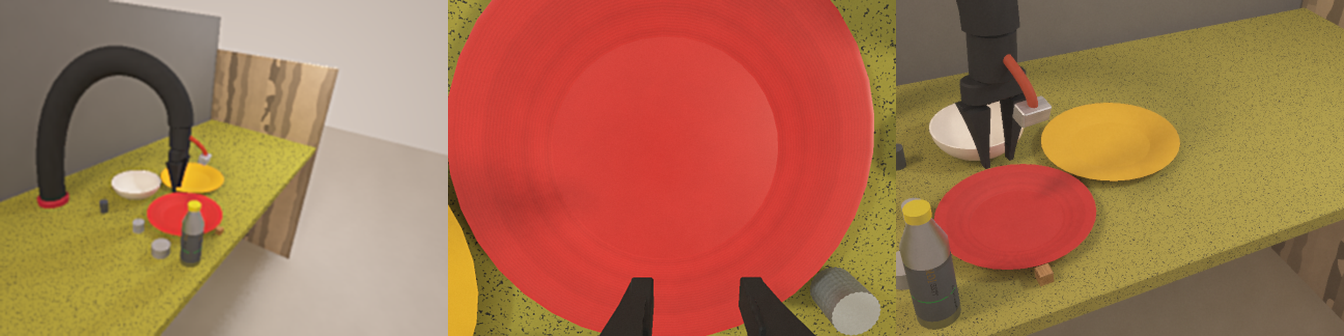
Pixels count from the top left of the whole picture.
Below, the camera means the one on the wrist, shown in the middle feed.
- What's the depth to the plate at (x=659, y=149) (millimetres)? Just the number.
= 196
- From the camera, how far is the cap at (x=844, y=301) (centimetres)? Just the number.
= 20
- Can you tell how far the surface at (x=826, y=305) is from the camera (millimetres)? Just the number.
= 209
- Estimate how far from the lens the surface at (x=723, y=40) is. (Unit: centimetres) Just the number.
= 18
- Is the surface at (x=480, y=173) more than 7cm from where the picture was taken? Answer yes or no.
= Yes.
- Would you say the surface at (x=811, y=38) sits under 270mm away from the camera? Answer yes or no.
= Yes.
